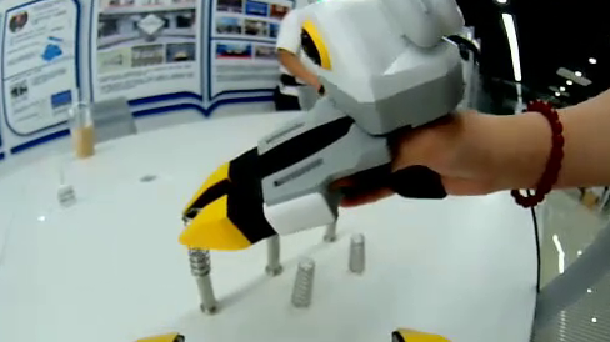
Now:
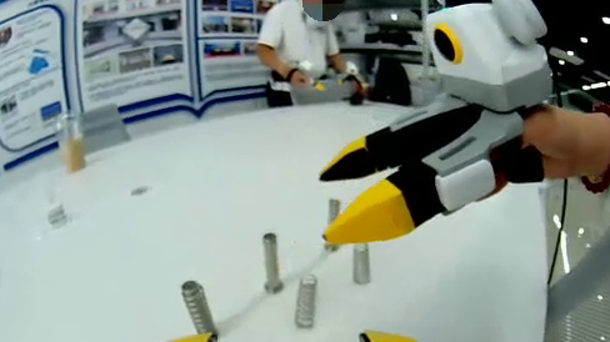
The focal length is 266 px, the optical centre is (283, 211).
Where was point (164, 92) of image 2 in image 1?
[174, 89]
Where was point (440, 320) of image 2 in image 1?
[430, 309]
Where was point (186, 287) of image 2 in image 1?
[194, 254]
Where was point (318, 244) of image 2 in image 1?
[317, 235]
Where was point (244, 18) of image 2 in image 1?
[257, 21]
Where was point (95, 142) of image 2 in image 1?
[103, 133]
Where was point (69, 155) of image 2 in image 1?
[79, 141]
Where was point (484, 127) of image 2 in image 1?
moved
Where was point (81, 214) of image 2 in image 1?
[90, 196]
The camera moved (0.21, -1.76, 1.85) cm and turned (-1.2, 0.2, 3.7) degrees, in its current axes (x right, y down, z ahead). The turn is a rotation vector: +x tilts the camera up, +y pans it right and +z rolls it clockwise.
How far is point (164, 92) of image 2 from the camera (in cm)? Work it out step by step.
In image 1: (174, 89)
Lens distortion: too large to triangulate
Depth by eye ≈ 187.1 cm
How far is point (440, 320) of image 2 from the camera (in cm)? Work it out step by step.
In image 1: (430, 309)
Lens distortion: too large to triangulate
Depth by eye ≈ 18.7 cm
